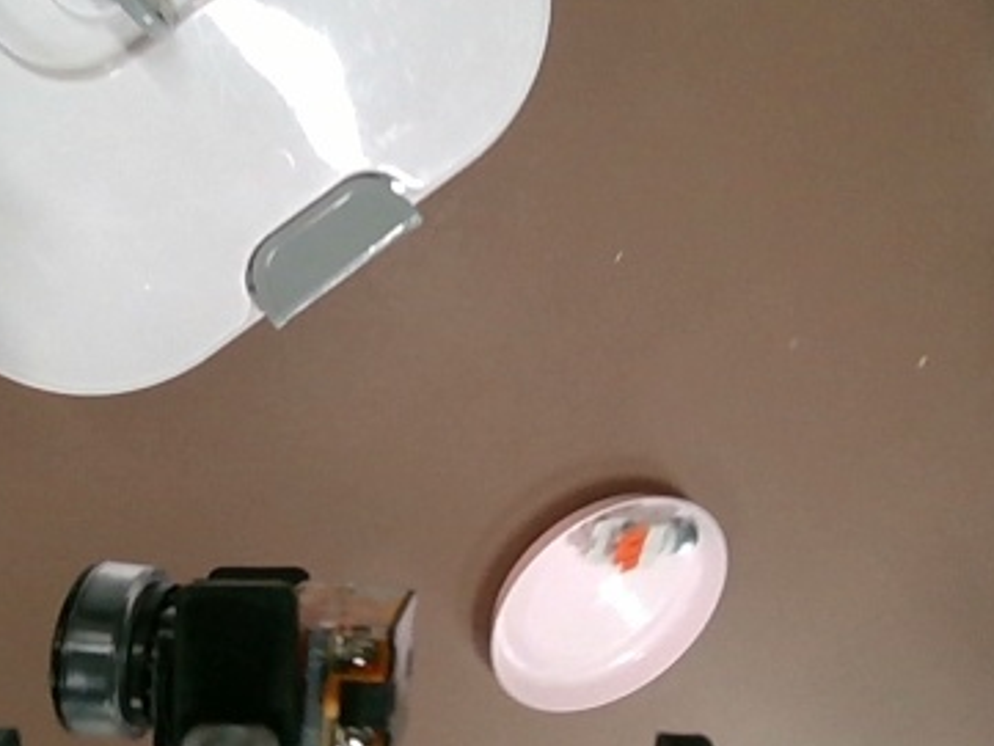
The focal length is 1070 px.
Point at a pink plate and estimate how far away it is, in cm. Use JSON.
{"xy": [607, 598], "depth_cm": 74.3}
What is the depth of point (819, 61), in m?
0.603
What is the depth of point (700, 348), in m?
0.676
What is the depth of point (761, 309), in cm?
67.9
